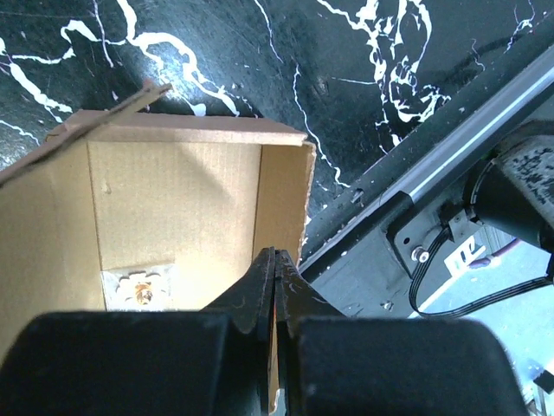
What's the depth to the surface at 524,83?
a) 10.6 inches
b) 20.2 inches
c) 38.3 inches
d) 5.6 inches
a
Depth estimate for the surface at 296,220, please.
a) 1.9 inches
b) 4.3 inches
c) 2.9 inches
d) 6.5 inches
d
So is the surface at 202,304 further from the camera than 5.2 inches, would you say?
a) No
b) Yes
b
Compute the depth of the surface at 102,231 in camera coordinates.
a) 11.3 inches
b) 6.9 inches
b
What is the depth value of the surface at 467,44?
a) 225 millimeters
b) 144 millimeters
a
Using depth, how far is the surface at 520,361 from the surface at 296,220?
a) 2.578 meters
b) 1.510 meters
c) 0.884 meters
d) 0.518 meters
d
